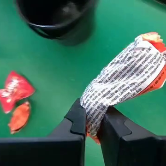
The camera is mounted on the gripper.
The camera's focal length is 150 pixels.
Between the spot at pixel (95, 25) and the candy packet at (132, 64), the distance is 282 mm.
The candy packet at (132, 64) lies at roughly 80 mm from the camera.
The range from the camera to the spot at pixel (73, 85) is 327 mm.
